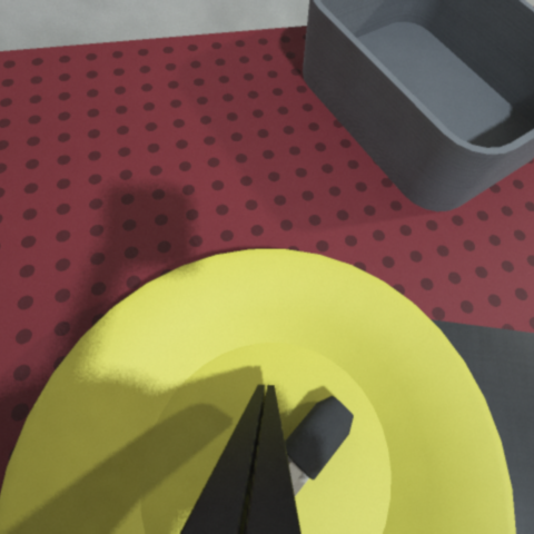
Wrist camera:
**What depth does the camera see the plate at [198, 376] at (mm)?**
Maybe 134 millimeters.

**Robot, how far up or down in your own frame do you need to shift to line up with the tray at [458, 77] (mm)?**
Just 144 millimeters up.

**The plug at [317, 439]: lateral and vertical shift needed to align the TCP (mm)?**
That's 19 millimeters to the right and 12 millimeters down.

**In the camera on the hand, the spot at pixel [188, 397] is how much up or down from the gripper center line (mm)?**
You need 6 millimeters down.

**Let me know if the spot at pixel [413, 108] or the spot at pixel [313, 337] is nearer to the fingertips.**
I'd say the spot at pixel [313, 337].

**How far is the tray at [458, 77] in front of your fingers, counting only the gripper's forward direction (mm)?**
Approximately 126 millimeters.

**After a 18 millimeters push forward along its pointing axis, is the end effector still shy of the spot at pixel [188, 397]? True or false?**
false

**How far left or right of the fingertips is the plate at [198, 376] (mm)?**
Probably 29 millimeters to the left.

